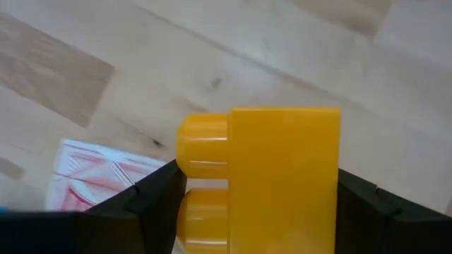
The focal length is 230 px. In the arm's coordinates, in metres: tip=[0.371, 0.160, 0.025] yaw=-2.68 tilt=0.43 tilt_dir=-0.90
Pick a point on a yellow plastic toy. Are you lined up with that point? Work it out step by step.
Yellow plastic toy: at (267, 148)
Where the gripper would land: (247, 166)
Offset right in the image ≈ 0.007 m
Offset up in the image ≈ 0.010 m
Image right, in the arm's axes = (cos(yaw), sin(yaw)) = (cos(-2.68), sin(-2.68)) = (-0.895, -0.445)
Image up, in the arm's axes = (-sin(yaw), cos(yaw)) = (0.445, -0.895)
Move = offset right × image right + offset up × image up = 0.007 × (-0.895, -0.445) + 0.010 × (0.445, -0.895) = (-0.002, -0.012) m
Goal = tip + move = (0.371, 0.160) + (-0.002, -0.012) = (0.369, 0.148) m
Distance to move = √((-0.002)² + (-0.012)²) = 0.012 m
Lined up (within 0.02 m)? 0.012 < 0.02, so yes
